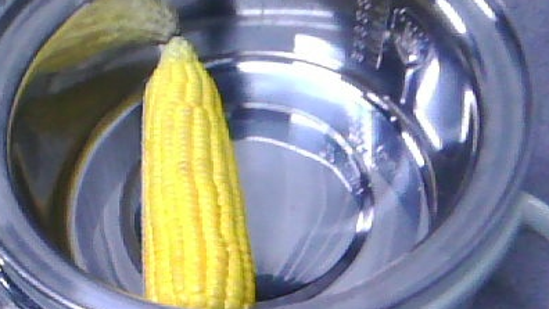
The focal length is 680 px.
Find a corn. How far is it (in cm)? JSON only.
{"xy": [196, 241], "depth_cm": 29.6}
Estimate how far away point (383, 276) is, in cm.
23.8
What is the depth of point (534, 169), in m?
0.409
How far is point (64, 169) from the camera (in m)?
0.352
